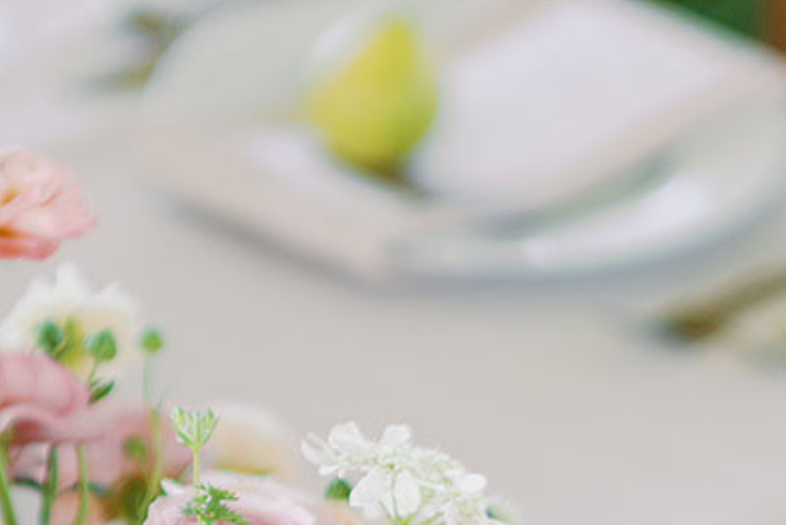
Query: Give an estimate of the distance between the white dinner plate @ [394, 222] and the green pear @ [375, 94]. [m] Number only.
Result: 0.06
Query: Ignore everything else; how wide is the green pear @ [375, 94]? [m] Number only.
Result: 0.06
